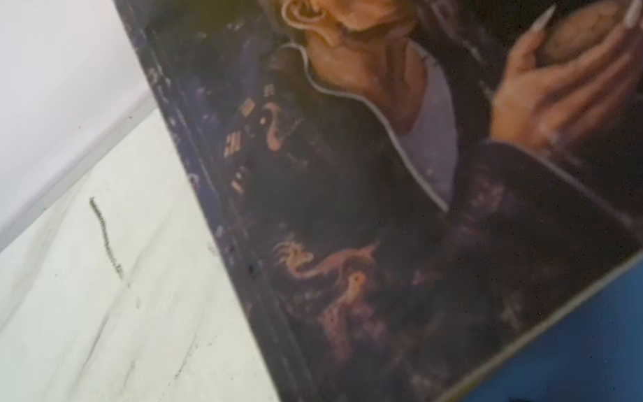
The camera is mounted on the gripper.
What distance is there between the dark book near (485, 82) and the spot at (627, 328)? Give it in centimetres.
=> 5.7
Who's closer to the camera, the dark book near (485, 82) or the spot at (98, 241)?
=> dark book near (485, 82)
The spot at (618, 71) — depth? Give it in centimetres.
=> 7.6
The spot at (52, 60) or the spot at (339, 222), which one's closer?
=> spot at (339, 222)
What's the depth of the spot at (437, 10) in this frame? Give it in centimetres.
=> 9.4
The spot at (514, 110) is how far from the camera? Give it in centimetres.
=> 8.4
